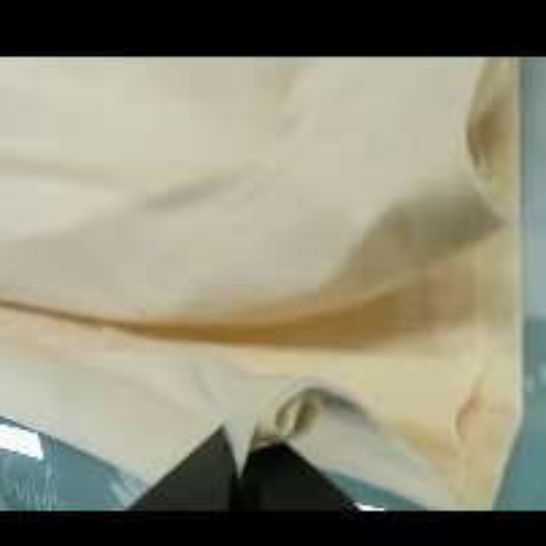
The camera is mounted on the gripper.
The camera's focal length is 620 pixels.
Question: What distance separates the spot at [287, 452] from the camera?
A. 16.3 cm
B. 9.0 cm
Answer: A. 16.3 cm

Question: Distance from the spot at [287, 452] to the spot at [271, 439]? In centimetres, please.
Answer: 1.2 cm

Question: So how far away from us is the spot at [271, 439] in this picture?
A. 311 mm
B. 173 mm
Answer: B. 173 mm

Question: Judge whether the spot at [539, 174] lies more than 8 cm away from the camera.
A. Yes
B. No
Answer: A. Yes

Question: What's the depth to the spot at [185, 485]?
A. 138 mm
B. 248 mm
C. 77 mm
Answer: A. 138 mm

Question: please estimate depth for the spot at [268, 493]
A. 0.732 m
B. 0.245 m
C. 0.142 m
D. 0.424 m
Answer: C. 0.142 m

